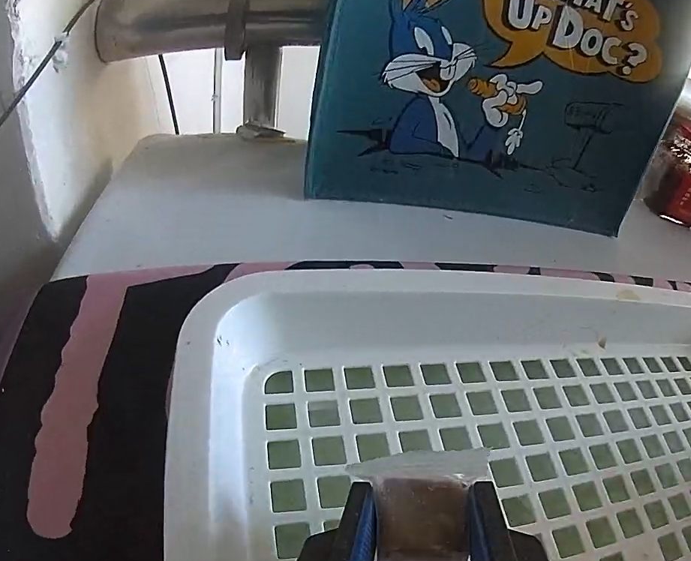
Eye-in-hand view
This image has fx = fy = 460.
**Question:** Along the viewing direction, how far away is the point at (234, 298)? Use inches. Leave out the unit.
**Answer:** 6.6

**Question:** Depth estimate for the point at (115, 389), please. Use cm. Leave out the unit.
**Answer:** 17.2

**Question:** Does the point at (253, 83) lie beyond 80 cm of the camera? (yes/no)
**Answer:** No

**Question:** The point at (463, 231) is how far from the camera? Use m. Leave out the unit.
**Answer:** 0.301

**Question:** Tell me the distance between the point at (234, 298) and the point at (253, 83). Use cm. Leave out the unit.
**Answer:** 25.5

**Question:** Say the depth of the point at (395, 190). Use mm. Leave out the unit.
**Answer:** 313

